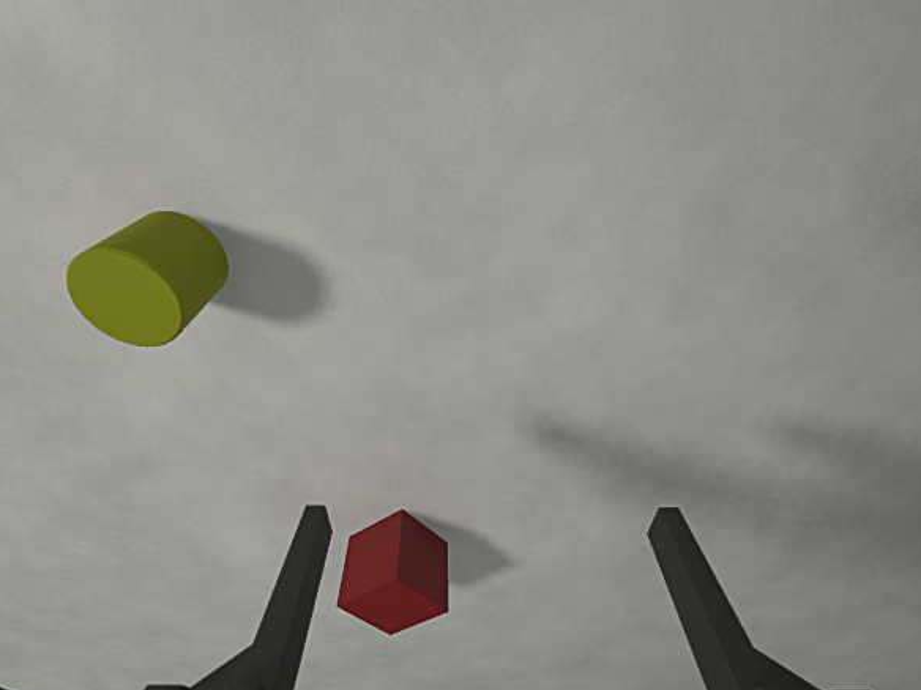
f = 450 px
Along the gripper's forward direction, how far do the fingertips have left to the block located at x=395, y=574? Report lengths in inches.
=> 1.2 inches
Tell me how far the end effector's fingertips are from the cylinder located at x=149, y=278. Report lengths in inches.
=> 4.3 inches
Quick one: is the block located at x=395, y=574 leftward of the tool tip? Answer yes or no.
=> Yes
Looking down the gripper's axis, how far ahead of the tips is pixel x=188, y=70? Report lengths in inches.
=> 2.7 inches
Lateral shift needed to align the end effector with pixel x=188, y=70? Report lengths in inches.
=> 3.1 inches to the left
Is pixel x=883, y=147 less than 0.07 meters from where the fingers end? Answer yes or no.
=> No
